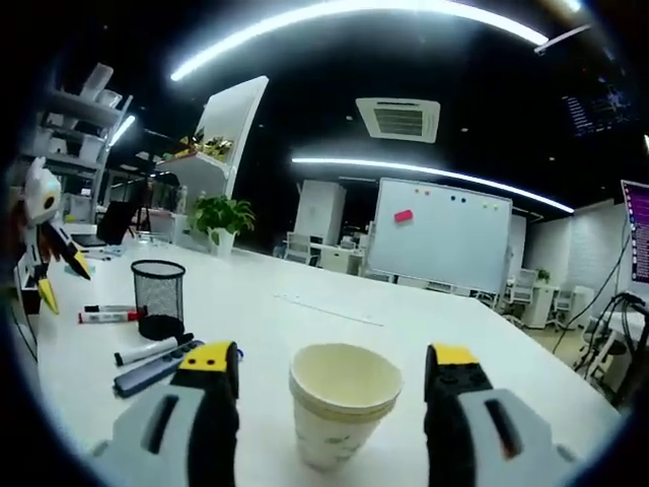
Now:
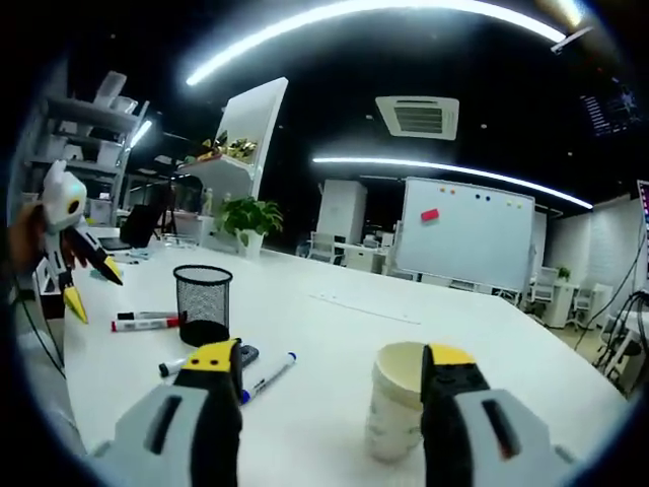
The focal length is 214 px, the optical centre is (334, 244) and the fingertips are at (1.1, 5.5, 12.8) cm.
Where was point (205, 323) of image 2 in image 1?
[162, 317]
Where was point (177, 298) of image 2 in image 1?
[135, 292]
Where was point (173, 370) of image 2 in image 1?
[129, 361]
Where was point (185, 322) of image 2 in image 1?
[144, 316]
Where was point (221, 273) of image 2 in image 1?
[175, 268]
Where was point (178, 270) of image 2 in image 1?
[137, 264]
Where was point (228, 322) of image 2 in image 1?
[182, 316]
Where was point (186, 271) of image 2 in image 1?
[143, 265]
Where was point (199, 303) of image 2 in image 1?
[155, 297]
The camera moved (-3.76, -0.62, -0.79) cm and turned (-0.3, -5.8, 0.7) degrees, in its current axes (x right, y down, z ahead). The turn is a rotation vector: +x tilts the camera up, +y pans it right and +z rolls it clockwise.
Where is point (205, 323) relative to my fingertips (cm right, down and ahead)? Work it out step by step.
In image 1: (162, 317)
Lens distortion: too large to triangulate
Depth by eye ≈ 22.6 cm
Right of the camera ≈ -16.6 cm
Down from the camera ≈ 10.2 cm
Offset = (right, down, depth) - fingertips = (-16.6, 10.2, 22.6) - (1.1, 5.5, 12.8) = (-17.7, 4.7, 9.8) cm
Would closing now pinch that exact spot? no
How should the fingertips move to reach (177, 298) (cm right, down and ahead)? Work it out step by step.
In image 1: (135, 292)
Lens distortion: too large to triangulate
Depth by eye ≈ 22.1 cm
Right of the camera ≈ -20.7 cm
Down from the camera ≈ 7.2 cm
Offset = (right, down, depth) - fingertips = (-20.7, 7.2, 22.1) - (1.1, 5.5, 12.8) = (-21.8, 1.7, 9.3) cm
Would closing now pinch that exact spot? no
